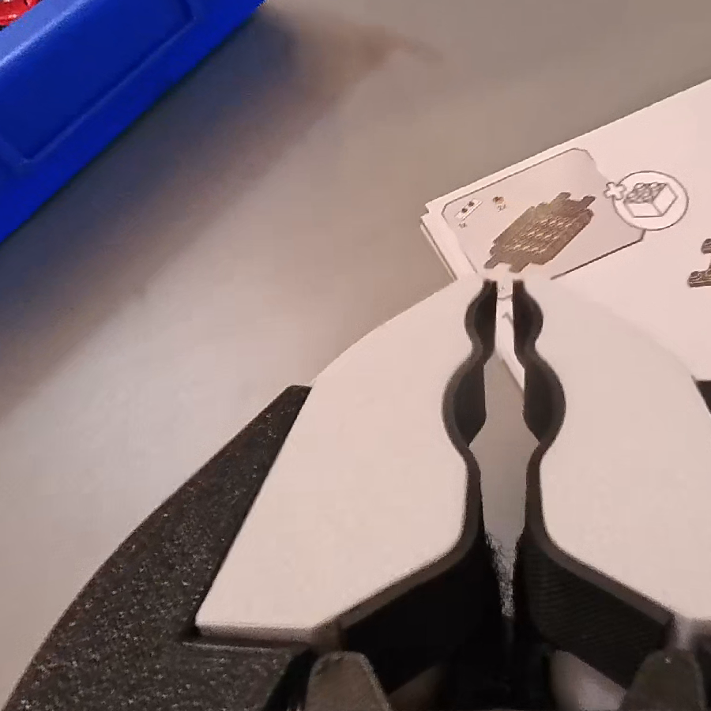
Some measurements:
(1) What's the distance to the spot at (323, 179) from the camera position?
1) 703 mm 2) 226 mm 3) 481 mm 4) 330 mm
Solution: 2)
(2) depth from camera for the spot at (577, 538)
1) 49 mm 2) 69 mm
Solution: 2)
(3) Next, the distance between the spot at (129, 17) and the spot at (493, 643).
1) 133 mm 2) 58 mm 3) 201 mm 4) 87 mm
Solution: 3)
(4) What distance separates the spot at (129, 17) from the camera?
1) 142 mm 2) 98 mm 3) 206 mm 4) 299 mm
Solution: 3)
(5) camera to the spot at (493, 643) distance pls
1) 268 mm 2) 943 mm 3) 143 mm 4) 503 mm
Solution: 3)
